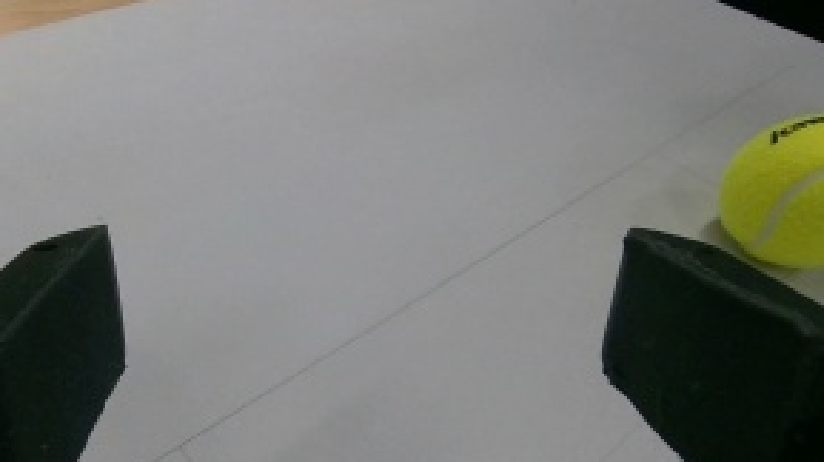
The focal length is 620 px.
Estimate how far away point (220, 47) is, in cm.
37.4
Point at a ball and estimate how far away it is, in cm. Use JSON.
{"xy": [814, 189], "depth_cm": 24.7}
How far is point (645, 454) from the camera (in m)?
0.216
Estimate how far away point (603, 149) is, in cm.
34.3
